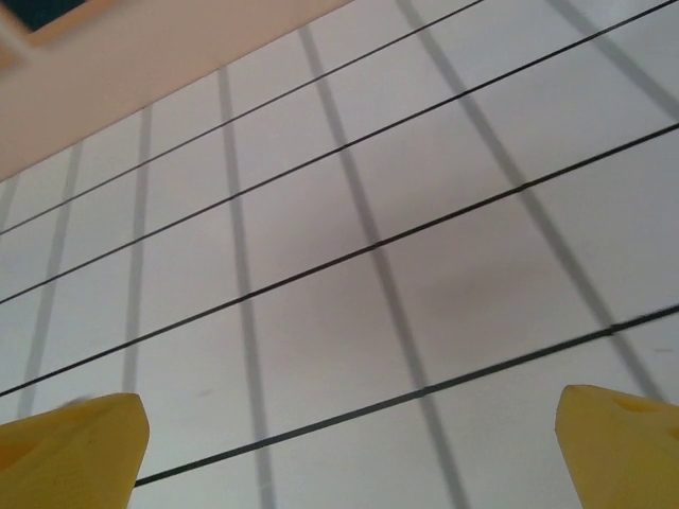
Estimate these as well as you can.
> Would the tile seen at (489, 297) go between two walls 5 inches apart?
Yes.
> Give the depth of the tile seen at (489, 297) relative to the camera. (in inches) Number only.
9.4
